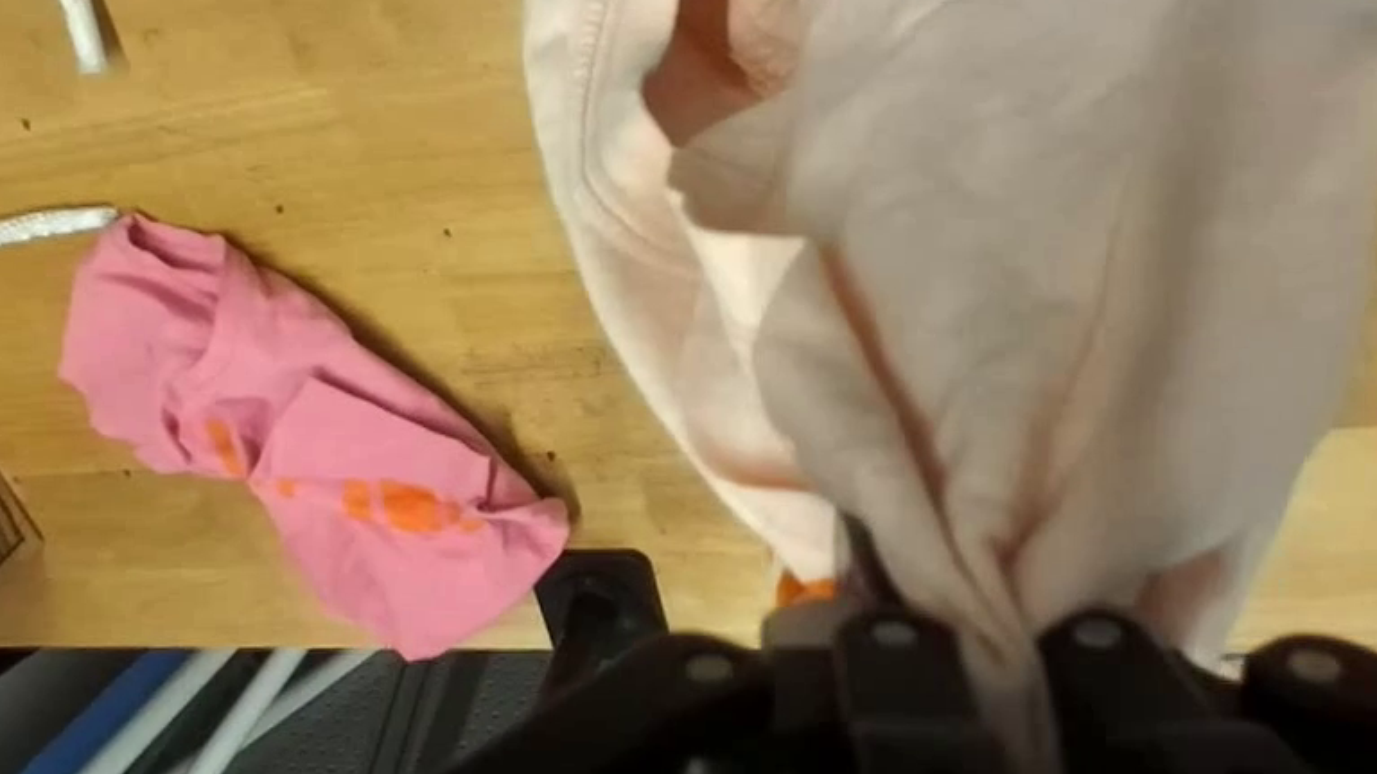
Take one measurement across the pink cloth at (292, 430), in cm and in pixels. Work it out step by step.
True size ≈ 30.8 cm
Opposite edges: (79, 268), (516, 600)
Size in pixels = √((516 - 79)² + (600 - 268)²) = 549 px
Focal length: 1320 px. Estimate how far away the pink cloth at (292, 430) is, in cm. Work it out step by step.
Distance from the camera = focal length · true size / size in pixels = 1320 · 30.8 / 549 = 74.1 cm
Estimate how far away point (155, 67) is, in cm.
66.3
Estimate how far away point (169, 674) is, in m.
1.432
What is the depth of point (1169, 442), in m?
0.157
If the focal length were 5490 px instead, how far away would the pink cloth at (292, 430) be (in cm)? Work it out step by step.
Distance from the camera = focal length · true size / size in pixels = 5490 · 30.8 / 549 = 308.0 cm
